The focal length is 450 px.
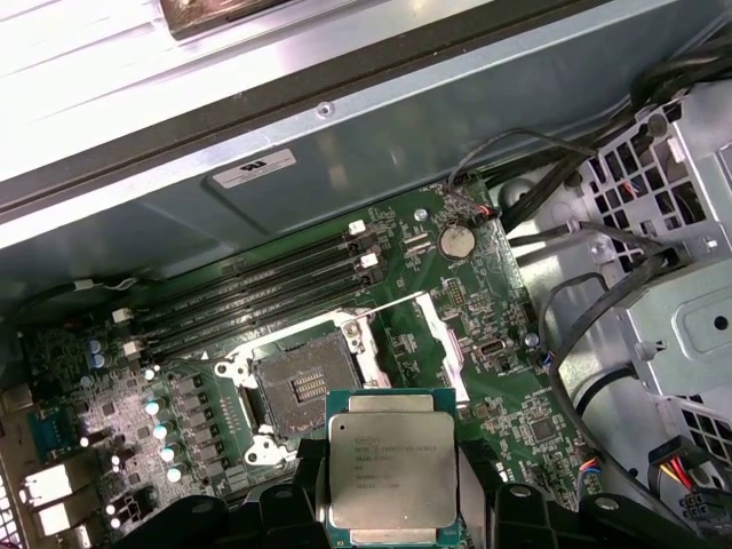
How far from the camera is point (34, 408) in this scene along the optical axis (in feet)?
0.876

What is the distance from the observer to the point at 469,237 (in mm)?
273

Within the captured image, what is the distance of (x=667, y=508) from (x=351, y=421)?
8.20 inches

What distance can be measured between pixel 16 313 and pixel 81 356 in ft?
0.178

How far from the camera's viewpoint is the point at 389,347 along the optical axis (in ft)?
0.895

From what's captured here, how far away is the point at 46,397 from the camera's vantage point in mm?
264

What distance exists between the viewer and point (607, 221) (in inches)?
10.78

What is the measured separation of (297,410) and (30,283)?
0.150 metres

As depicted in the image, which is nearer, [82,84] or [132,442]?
[132,442]

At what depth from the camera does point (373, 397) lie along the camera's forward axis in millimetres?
153

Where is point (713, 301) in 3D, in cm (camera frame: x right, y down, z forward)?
(14.7, 0.9, 19.0)

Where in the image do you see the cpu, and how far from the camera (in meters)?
(389, 469), 0.146 meters

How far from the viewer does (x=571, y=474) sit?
265mm

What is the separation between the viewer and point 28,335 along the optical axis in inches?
10.95

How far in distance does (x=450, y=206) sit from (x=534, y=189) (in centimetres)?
5.8

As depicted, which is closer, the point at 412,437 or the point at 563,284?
the point at 412,437

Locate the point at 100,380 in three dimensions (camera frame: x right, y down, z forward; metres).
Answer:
(-0.164, 0.061, 0.276)
